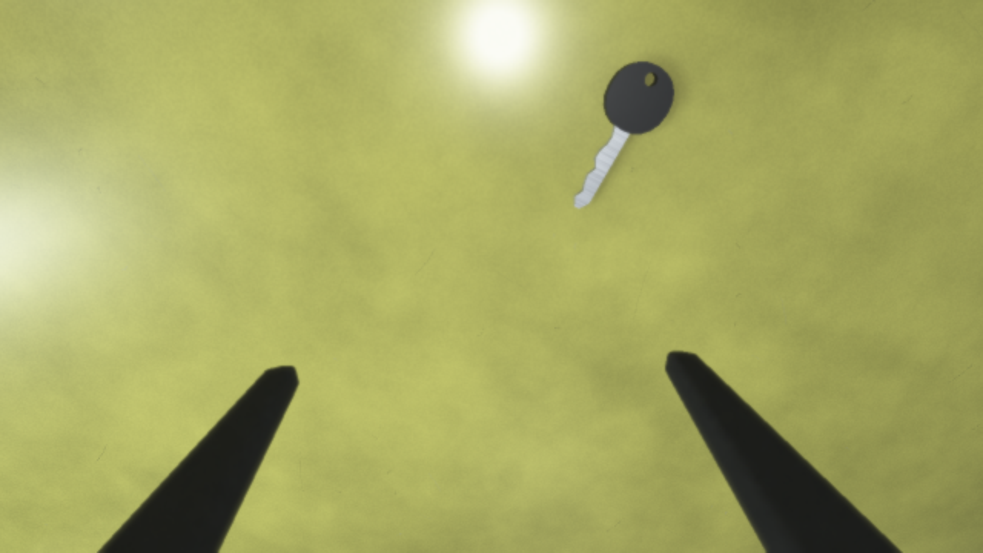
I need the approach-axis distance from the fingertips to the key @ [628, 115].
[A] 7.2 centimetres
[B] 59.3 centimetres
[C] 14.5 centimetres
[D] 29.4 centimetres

[A] 7.2 centimetres

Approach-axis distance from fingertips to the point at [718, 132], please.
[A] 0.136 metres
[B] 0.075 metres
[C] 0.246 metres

[B] 0.075 metres

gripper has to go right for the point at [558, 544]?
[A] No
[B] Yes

[B] Yes

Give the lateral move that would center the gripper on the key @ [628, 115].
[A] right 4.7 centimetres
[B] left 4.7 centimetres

[A] right 4.7 centimetres

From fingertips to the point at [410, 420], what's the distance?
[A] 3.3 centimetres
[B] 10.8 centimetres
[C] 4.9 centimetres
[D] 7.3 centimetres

[B] 10.8 centimetres

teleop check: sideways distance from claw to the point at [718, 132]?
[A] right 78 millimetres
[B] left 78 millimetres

[A] right 78 millimetres

